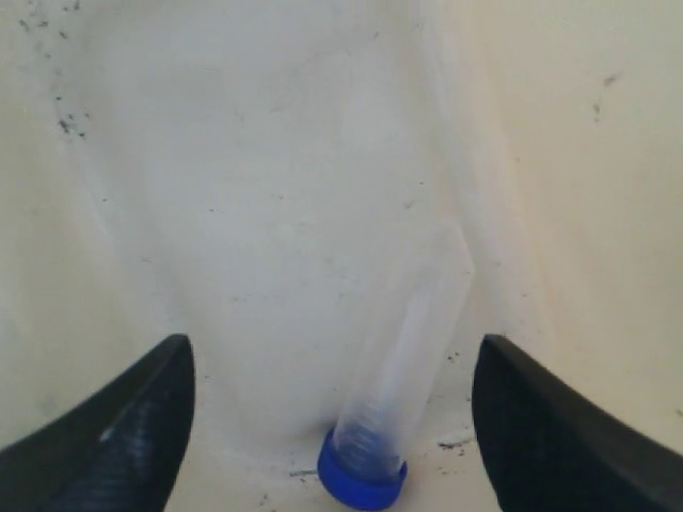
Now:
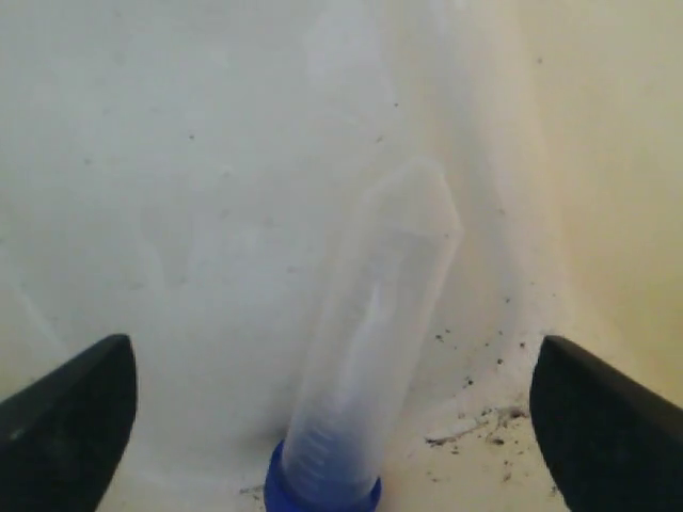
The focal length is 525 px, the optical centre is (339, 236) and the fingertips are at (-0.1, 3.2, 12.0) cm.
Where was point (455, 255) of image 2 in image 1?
[468, 290]
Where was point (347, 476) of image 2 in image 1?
[386, 450]
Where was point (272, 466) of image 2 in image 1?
[325, 448]
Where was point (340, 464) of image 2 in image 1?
[381, 441]
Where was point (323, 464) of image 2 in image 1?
[368, 440]
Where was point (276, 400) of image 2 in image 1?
[326, 399]
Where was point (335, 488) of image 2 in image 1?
[376, 461]
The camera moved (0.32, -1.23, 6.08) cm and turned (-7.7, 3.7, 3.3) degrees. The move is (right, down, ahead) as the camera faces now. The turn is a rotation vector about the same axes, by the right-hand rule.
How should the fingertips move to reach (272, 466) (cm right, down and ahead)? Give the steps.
Same point in image 1: (325, 448)
Lens distortion: small
With the camera's turn undone = (325, 448) rotated by (7.7, -3.7, -3.3) degrees = (302, 372)
Disparity in y = 372 - 466 = -94 px
Pixels from centre = 372 - 236 = 136 px
Depth = (focal length · move down - pixels from centre · move ahead) / disparity = (525 · (-1.23) - 136 · 6.08) / (-94) = (-645.75 - 826.88) / (-94) = -1472.63 / (-94) = 15.7 cm
Right of the camera = (x - centre x) · depth / focal length = (272 - 339) · 15.7 / 525 = -2.0 cm
Down from the camera = (y - centre y) · depth / focal length = (466 - 236) · 15.7 / 525 = 6.9 cm
Offset = (right, down, depth) - fingertips = (-2.0, 6.9, 15.7) - (-0.1, 3.2, 12.0) = (-1.9, 3.7, 3.7) cm
Between the fingers? no
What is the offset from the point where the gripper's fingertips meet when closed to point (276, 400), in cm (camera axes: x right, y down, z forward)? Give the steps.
Same point in image 1: (326, 399)
Lens distortion: small
With the camera's turn undone = (326, 399) rotated by (7.7, -3.7, -3.3) degrees = (300, 326)
Disparity in y = 326 - 400 = -74 px
Pixels from centre = 326 - 236 = 90 px
Depth = (focal length · move down - pixels from centre · move ahead) / disparity = (525 · (-1.23) - 90 · 6.08) / (-74) = (-645.75 - 547.2) / (-74) = -1192.95 / (-74) = 16.1 cm
Right of the camera = (x - centre x) · depth / focal length = (276 - 339) · 16.1 / 525 = -1.9 cm
Down from the camera = (y - centre y) · depth / focal length = (400 - 236) · 16.1 / 525 = 5.0 cm
Offset = (right, down, depth) - fingertips = (-1.9, 5.0, 16.1) - (-0.1, 3.2, 12.0) = (-1.8, 1.8, 4.1) cm
Between the fingers? no
